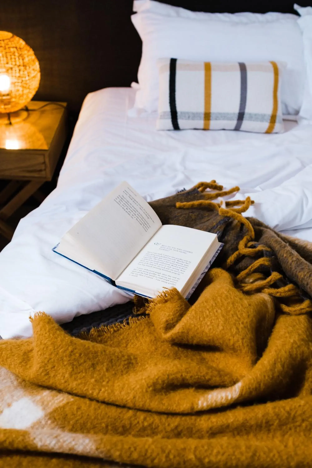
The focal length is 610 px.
Roughly how long would you say the striped lumbar cushion is?
Approximately 0.48 m.
depth of the striped lumbar cushion
Maybe 2.42 m.
